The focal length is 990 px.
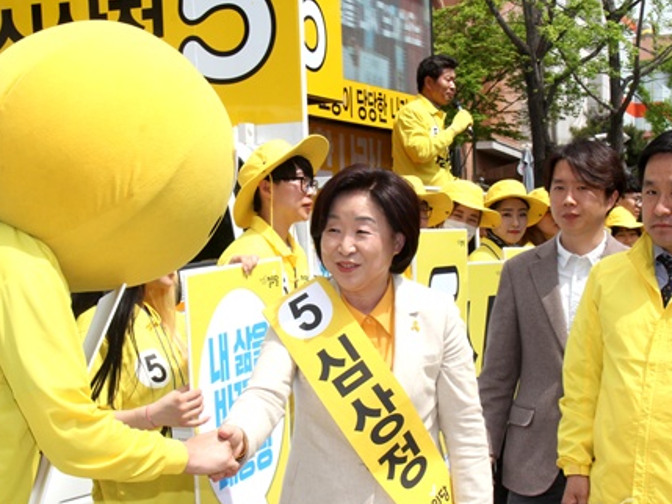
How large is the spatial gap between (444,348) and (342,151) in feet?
17.6

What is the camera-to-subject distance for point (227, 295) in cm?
331

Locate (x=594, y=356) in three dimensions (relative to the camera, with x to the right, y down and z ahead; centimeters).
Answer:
(84, 34, 317)

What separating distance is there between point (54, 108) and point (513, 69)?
49.1 ft

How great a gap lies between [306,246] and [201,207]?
282cm

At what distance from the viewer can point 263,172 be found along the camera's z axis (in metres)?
4.06

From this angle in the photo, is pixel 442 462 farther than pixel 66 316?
Yes

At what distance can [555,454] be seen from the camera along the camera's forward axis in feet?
11.7

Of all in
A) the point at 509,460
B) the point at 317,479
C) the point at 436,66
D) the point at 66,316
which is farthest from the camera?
the point at 436,66

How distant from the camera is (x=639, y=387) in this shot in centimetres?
293

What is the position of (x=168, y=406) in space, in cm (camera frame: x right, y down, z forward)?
(-45, 41, 265)

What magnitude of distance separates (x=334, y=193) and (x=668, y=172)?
3.56 ft

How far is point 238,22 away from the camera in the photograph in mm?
4899

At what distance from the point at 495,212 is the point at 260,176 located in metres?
2.86

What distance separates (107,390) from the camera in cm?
294

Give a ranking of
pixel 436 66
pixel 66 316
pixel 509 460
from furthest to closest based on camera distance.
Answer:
pixel 436 66, pixel 509 460, pixel 66 316

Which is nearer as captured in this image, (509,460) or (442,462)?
(442,462)

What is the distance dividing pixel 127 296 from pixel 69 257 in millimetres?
921

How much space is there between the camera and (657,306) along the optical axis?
9.79 feet

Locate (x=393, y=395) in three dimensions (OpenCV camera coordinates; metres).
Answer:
(0.15, 0.37, 2.57)

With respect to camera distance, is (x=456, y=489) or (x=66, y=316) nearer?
(x=66, y=316)

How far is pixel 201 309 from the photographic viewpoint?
10.2 feet

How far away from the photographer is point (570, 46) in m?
13.6
